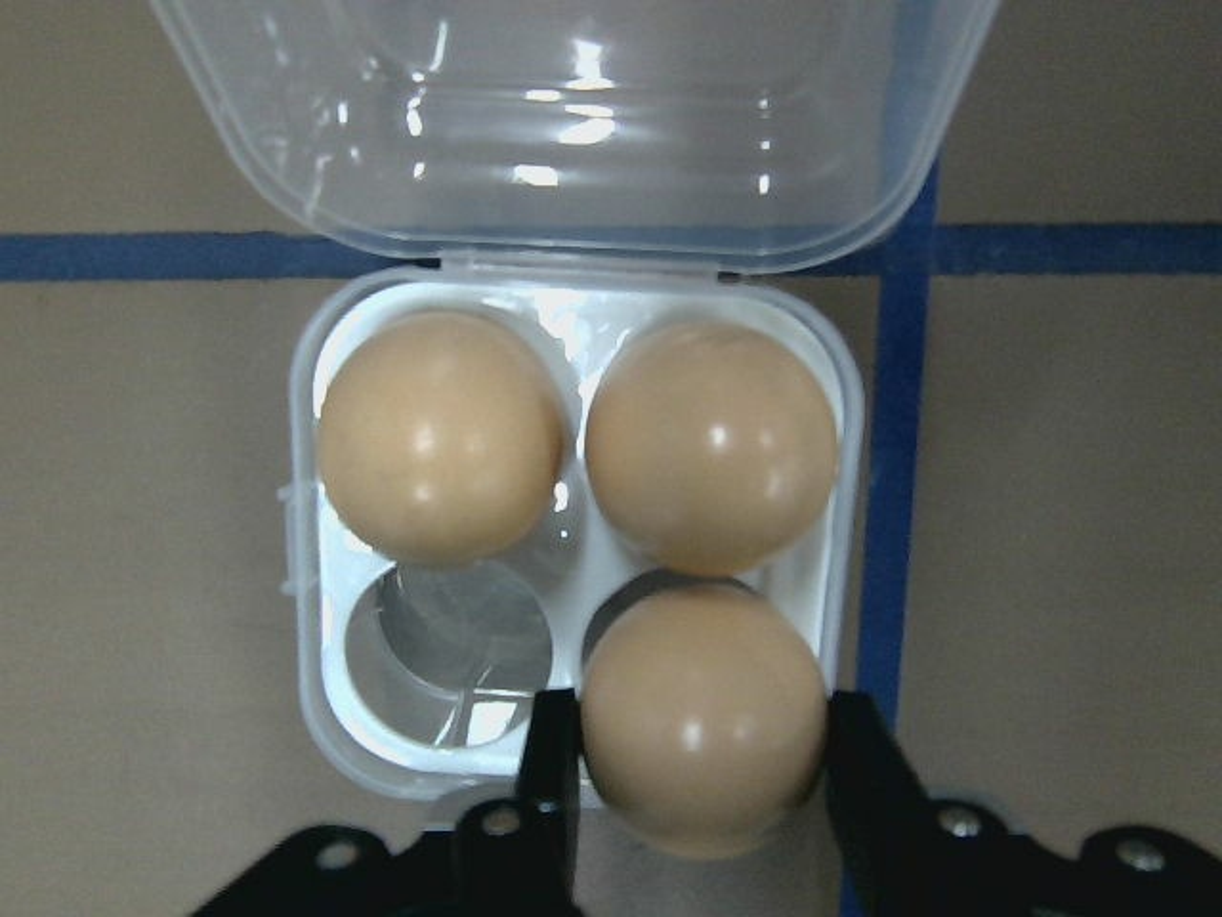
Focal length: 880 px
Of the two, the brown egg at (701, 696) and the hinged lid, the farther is the hinged lid.
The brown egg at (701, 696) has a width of 3.9 cm.
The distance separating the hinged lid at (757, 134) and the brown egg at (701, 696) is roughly 11.3 cm.
